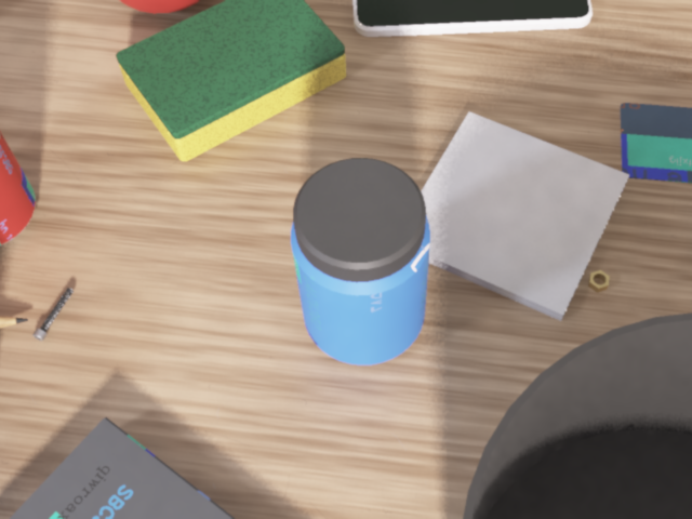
Prompt: how far away is the nut at (x=602, y=278) from the camera in this shot
Answer in centimetres. Roughly is fine.
Response: 50cm, roughly.

Prompt: how far away is the bolt at (x=52, y=316) from the camera in this shot
Answer in centimetres. Roughly is fine.
Response: 49cm, roughly.

Prompt: how far away is the tile at (x=518, y=213) from the camera in this shot
Answer in centimetres. Roughly is fine.
Response: 51cm, roughly.

Prompt: how far away is point (x=451, y=169) from the camera in this shot
Answer in centimetres. Roughly is fine.
Response: 53cm, roughly.

Prompt: how far away is point (x=547, y=230) from the camera in this shot
Answer in centimetres. Roughly is fine.
Response: 51cm, roughly.

Prompt: how far away is point (x=395, y=283) from the camera in this shot
Answer in centimetres. Roughly is fine.
Response: 41cm, roughly.

Prompt: What's the depth to point (x=530, y=210) (centimetres)? Roughly is fine.
Response: Looks like 51cm.

